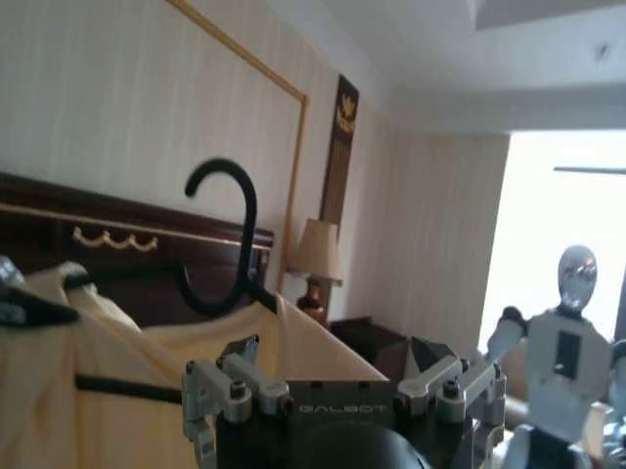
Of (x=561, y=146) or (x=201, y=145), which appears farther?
(x=561, y=146)

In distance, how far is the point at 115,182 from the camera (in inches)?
58.27

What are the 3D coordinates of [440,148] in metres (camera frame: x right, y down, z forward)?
(1.307, -0.728, 3.360)

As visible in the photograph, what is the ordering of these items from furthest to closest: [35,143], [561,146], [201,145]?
[561,146] > [201,145] > [35,143]

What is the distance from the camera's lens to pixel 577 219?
3525mm

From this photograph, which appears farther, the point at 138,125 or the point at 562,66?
the point at 562,66

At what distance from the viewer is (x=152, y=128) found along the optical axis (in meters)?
1.578

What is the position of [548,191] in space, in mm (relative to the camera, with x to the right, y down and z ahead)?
(2609, -413, 3574)

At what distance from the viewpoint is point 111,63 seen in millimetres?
1410

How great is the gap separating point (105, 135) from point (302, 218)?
142.0 cm

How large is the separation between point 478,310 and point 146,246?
9.263ft

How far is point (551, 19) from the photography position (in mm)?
1974

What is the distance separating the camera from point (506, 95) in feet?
9.433

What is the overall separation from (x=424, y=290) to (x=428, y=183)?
0.859 metres

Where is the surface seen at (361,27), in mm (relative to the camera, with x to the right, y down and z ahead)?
(350, -1254, 2503)

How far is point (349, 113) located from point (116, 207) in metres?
1.994

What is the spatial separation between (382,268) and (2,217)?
10.139 ft

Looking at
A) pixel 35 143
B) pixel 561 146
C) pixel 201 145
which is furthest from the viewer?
pixel 561 146

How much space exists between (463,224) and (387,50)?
1.472 metres

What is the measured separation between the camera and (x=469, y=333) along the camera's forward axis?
302.5cm

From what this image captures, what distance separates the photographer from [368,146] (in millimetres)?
3197

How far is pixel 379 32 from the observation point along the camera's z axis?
2.510 m

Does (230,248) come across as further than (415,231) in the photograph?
No
